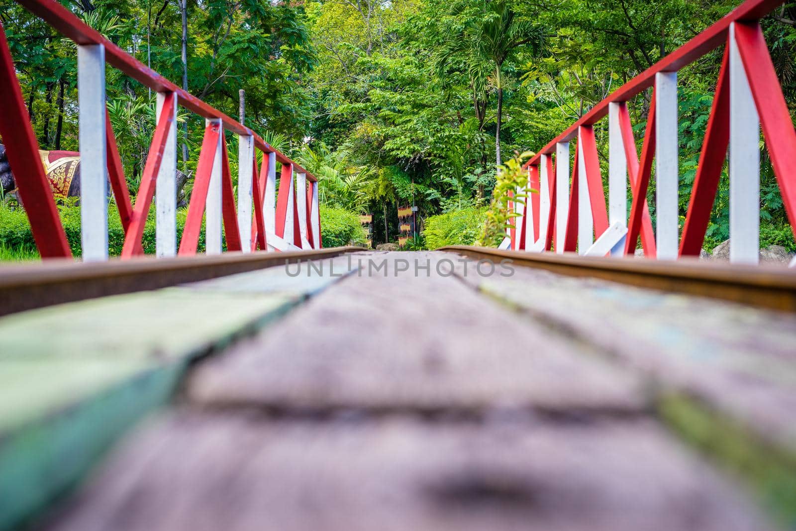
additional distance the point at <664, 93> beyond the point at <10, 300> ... 136 cm.
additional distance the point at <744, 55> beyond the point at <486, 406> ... 116 cm.
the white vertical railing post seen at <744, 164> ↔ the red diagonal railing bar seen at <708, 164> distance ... 25 cm.
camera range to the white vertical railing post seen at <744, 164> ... 216 cm.
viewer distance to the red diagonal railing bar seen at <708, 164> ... 241 cm.
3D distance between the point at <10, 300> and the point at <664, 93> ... 286 cm.
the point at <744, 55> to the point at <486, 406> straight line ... 205 cm.
